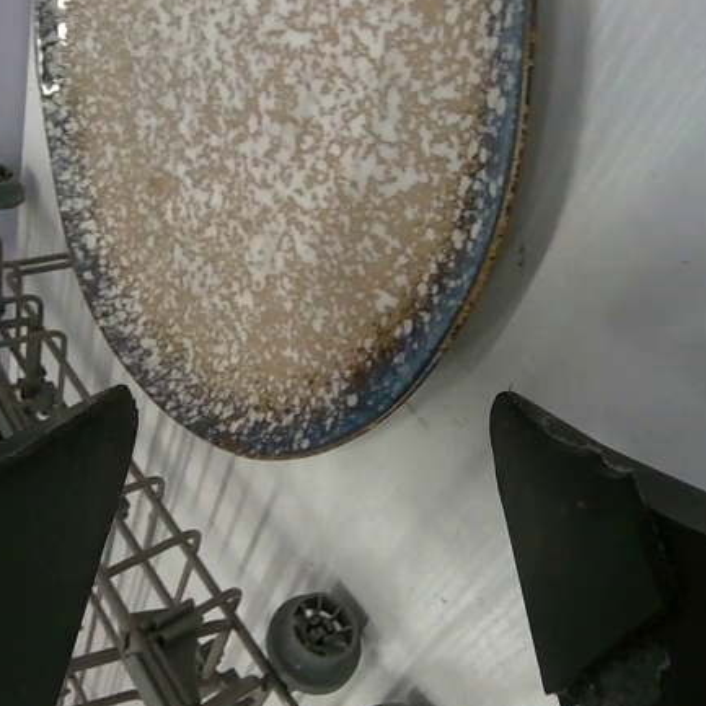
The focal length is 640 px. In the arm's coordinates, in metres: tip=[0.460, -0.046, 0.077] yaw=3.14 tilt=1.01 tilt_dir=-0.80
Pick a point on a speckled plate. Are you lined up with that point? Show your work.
Speckled plate: pixel (286, 114)
Going straight down, the gripper lands at: (415, 377)
Gap right in the image ≈ -0.068 m
Gap up in the image ≈ 0.073 m
Image right, in the arm's axes = (cos(yaw), sin(yaw)) = (cos(3.14), sin(3.14)) = (-1.000, 0.002)
Image up, in the arm's axes = (-sin(yaw), cos(yaw)) = (-0.002, -1.000)
Move = gap right × image right + gap up × image up = -0.068 × (-1.000, 0.002) + 0.073 × (-0.002, -1.000) = (0.068, -0.073) m
New position = tip + move = (0.460, -0.046) + (0.068, -0.073) = (0.528, -0.119) m
Length of the move = √(0.068² + (-0.073)²) = 0.100 m
Lined up (within 0.02 m)? 0.100 ≥ 0.02, so no
